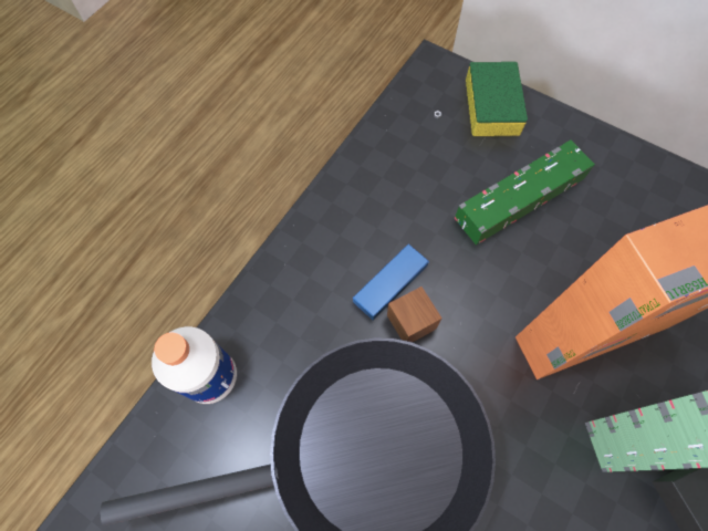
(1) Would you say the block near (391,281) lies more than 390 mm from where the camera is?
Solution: Yes.
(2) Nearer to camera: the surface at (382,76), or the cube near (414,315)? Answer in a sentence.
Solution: For the surface at (382,76) versus the cube near (414,315), closer to the camera is the cube near (414,315).
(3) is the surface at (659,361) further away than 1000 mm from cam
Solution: No.
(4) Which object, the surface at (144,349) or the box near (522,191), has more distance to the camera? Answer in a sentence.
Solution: Checking the surface at (144,349) against the box near (522,191), the farther from the camera turns out to be the surface at (144,349).
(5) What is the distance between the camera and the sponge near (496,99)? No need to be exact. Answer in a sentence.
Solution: The camera sees the sponge near (496,99) at a depth of 738 mm.
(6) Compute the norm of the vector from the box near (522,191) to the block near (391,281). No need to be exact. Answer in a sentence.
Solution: The 3D distance between the box near (522,191) and the block near (391,281) comes to 214 mm.
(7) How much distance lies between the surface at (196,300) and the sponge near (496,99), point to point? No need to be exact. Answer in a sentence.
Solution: The estimated distance from the sponge near (496,99) to the surface at (196,300) is 1010 mm.
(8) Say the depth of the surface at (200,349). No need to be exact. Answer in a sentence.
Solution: Relative to the camera, the surface at (200,349) sits at a depth of 518 mm.
